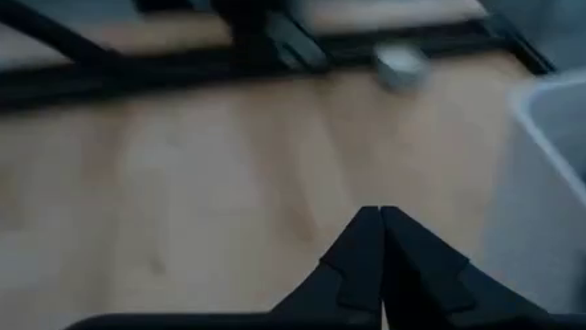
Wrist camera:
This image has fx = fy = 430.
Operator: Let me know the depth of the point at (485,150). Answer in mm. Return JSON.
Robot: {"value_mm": 459}
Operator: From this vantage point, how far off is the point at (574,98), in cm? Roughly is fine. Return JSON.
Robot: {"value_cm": 18}
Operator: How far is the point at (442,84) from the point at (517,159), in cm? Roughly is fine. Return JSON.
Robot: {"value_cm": 38}
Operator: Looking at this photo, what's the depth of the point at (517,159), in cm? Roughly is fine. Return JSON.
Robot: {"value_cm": 19}
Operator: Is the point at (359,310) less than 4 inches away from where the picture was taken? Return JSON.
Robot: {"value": true}
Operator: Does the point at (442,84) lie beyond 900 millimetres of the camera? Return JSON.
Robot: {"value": false}
